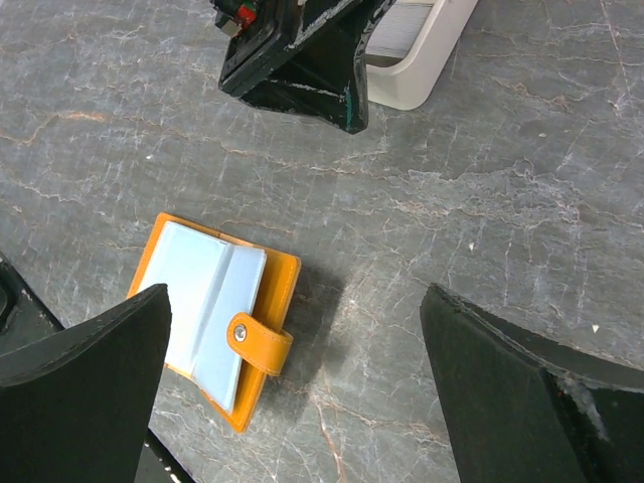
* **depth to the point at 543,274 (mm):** 238
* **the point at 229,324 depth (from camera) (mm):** 245
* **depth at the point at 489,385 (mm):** 98
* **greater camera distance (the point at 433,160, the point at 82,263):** point at 82,263
